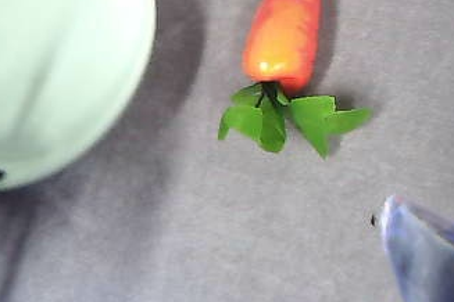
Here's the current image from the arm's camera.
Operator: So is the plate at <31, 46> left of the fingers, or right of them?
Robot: left
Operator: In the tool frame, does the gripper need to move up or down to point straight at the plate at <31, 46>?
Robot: down
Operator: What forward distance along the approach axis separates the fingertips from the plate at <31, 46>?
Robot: 31.4 centimeters
